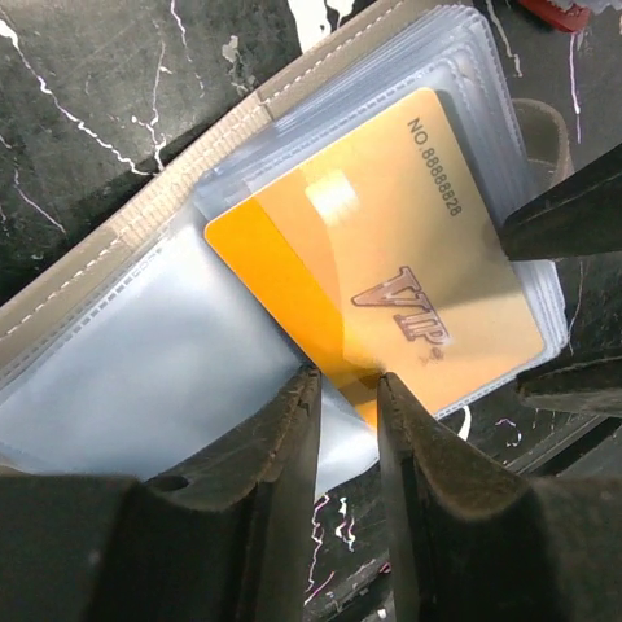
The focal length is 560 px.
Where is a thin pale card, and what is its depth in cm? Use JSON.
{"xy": [359, 245], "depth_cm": 12.5}
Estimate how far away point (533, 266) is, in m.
0.146
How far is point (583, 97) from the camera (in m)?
0.182
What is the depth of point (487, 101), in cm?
12.3
